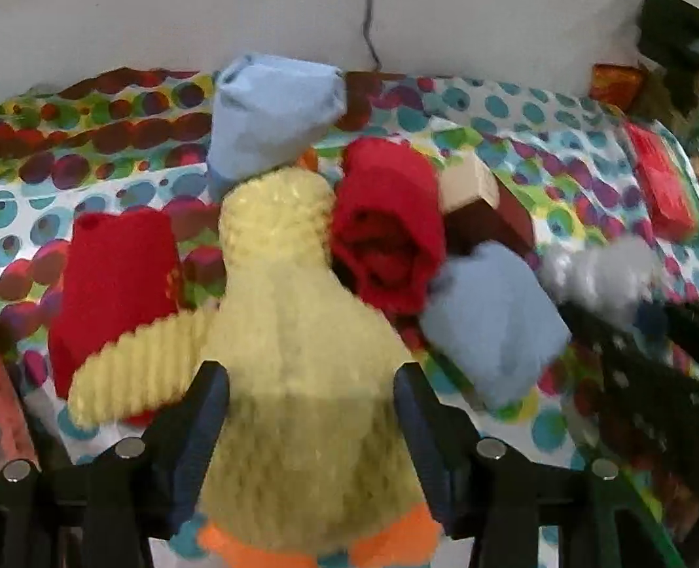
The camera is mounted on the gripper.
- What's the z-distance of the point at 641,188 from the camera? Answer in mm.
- 263mm
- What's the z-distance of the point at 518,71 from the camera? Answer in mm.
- 307mm
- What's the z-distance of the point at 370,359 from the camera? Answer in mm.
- 127mm
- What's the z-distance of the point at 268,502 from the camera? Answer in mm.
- 102mm
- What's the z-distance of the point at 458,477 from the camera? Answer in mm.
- 71mm
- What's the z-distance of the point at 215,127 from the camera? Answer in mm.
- 157mm
